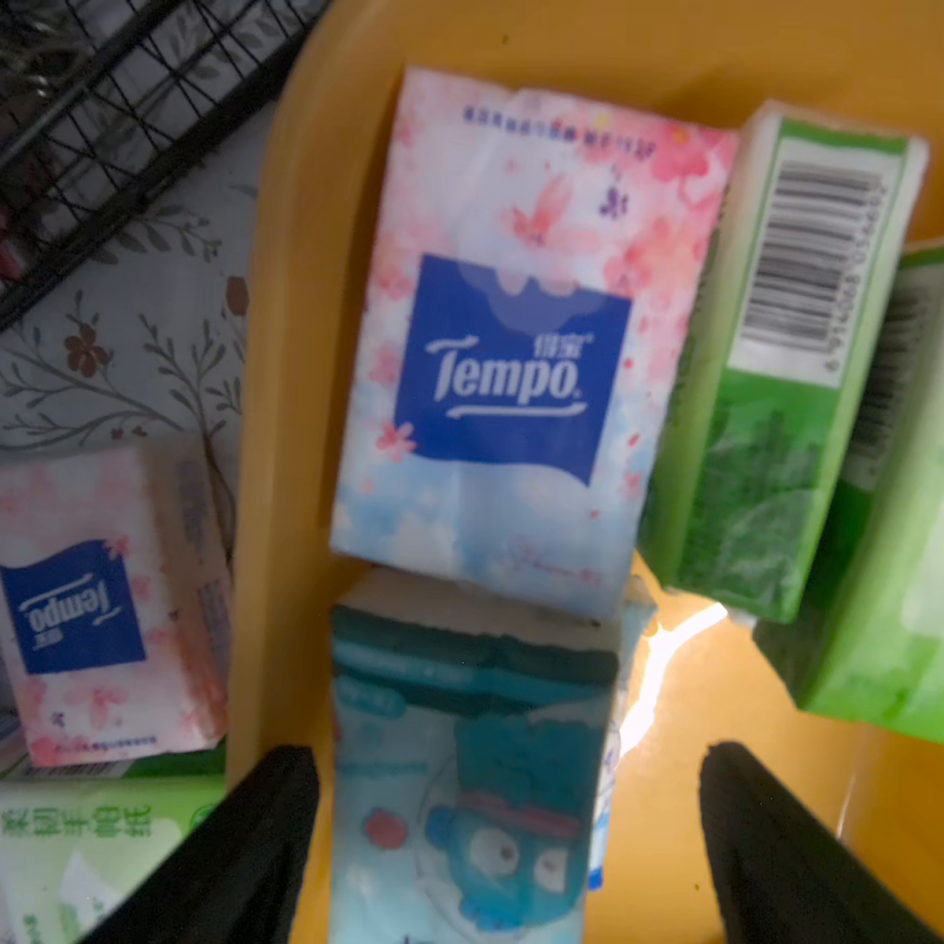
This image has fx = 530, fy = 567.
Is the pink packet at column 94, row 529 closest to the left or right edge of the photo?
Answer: Left.
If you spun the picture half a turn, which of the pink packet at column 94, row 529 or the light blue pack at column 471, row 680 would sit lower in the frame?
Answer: The pink packet.
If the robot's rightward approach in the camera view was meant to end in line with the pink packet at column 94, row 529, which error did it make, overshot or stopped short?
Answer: Overshot.
